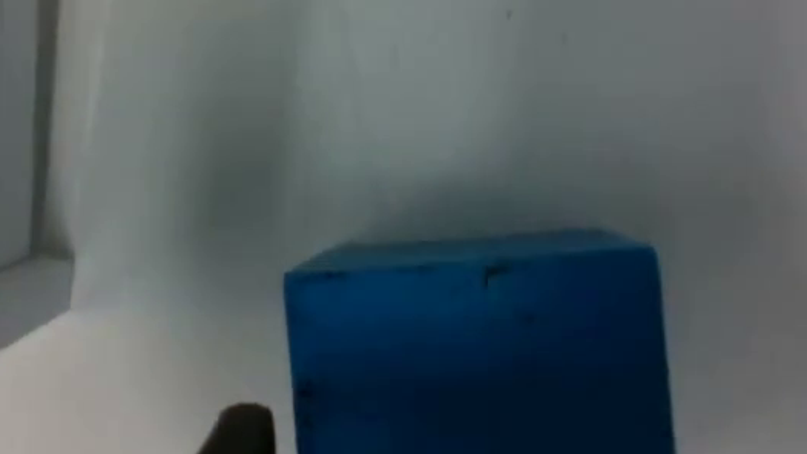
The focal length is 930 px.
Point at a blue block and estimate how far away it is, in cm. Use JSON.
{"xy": [477, 393], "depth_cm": 12.7}
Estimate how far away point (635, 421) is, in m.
0.125
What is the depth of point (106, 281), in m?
0.184
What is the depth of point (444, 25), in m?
0.176
